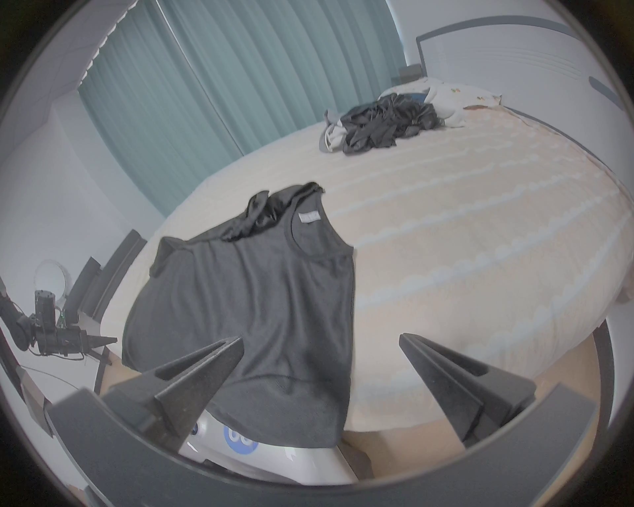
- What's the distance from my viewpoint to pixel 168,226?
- Close to 75.8 cm.
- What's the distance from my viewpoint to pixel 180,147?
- Close to 133.1 cm.
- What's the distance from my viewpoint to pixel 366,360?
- Close to 12.5 cm.
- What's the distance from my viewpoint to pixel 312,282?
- Close to 19.3 cm.
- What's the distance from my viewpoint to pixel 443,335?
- Close to 11.2 cm.
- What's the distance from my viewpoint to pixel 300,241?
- Close to 24.4 cm.
